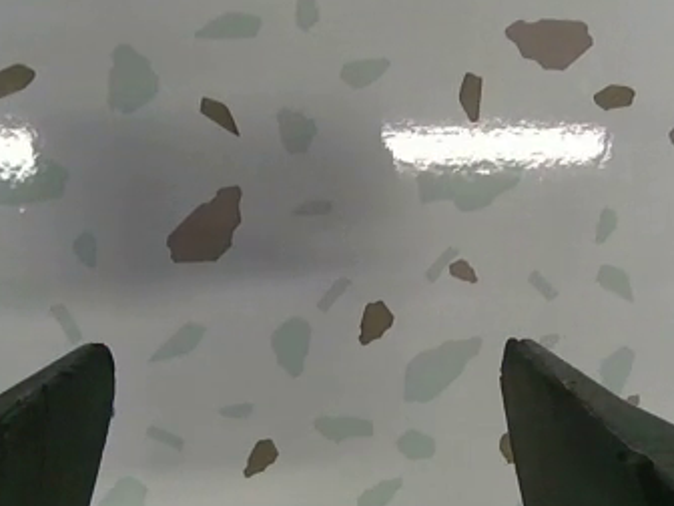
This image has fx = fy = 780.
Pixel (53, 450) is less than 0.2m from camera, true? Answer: yes
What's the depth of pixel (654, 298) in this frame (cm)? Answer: It's roughly 21.1cm from the lens.
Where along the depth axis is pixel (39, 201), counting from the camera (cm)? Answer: Pixel (39, 201) sits about 17.1cm away.
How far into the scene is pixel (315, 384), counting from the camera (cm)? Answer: Around 20.3cm.
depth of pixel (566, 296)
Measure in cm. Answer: About 20.6cm.
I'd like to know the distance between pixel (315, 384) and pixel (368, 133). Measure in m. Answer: Around 0.067m.
